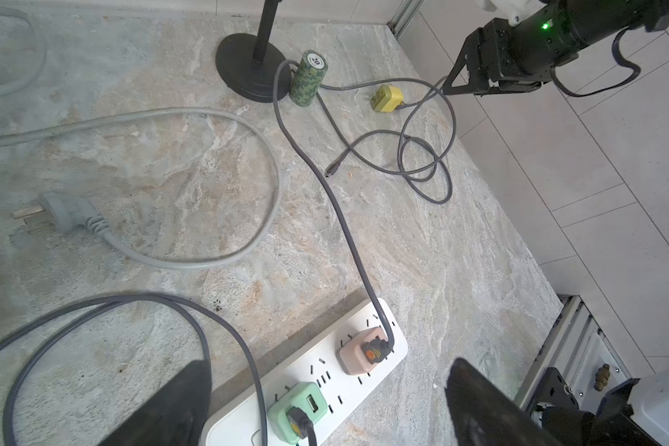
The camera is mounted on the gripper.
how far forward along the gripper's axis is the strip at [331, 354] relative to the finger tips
approximately 13.2 cm
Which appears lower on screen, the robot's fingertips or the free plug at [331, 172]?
the robot's fingertips
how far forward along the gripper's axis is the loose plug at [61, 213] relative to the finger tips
approximately 14.8 cm
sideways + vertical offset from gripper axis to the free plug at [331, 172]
right by 0.5 cm, then down by 4.6 cm
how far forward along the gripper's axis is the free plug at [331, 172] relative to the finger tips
approximately 32.3 cm
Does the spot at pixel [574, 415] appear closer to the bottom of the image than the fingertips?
yes
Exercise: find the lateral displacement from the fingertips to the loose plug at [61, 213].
left by 22.9 cm
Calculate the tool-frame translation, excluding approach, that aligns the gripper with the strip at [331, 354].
right by 0.4 cm, then down by 16.6 cm
